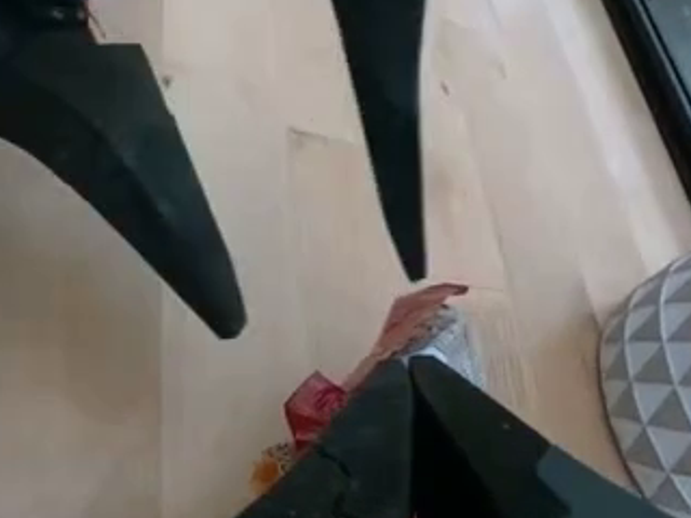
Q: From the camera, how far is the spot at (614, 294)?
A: about 313 mm
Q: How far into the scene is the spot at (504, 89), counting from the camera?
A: about 350 mm
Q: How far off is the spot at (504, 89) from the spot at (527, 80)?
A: about 24 mm
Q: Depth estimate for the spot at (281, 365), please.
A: about 206 mm
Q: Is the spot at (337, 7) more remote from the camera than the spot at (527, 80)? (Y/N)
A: N
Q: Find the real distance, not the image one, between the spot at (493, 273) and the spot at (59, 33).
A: about 188 mm
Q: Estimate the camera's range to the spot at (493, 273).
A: about 277 mm
